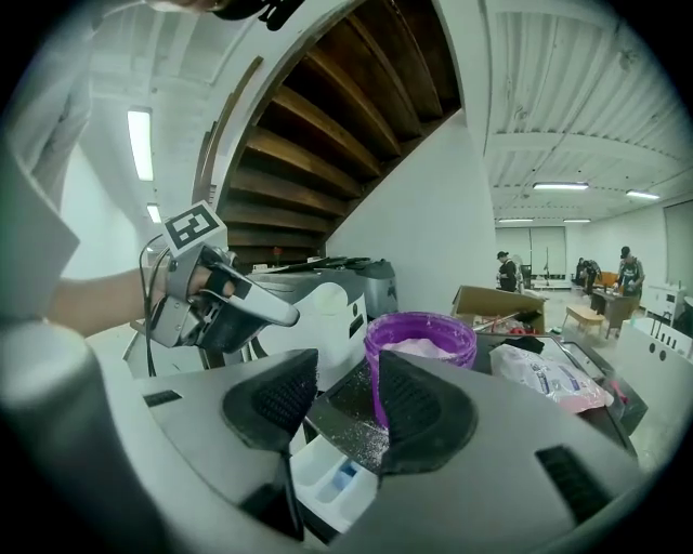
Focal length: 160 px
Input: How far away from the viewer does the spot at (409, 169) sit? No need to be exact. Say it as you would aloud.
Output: One hundred thirty-seven centimetres.
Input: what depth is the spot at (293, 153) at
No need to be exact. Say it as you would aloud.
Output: Ninety-three centimetres.
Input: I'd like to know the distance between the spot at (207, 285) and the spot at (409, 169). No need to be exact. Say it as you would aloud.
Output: One hundred seventy-five centimetres.
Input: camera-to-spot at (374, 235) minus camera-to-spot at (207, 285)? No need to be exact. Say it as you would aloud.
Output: One hundred fifty-four centimetres.
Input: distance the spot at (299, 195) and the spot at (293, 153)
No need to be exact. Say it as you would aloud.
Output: Thirty-seven centimetres.
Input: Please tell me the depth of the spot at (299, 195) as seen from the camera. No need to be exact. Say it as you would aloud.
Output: One hundred twenty-seven centimetres.
